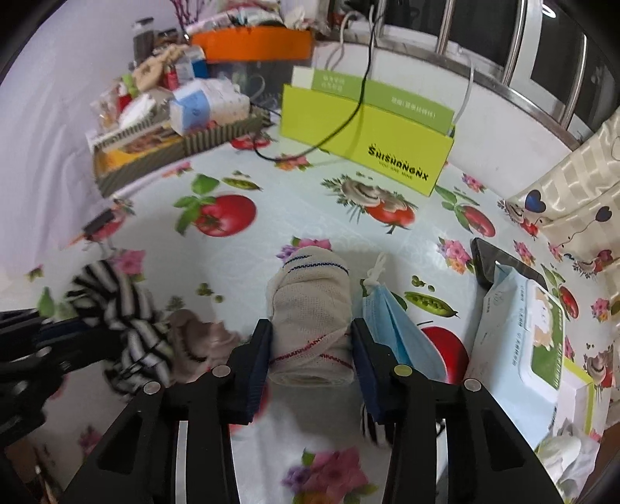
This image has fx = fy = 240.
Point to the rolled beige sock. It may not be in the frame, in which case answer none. (310, 310)
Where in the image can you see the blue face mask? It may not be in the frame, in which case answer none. (391, 322)
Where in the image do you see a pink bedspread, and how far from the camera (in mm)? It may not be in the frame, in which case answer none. none
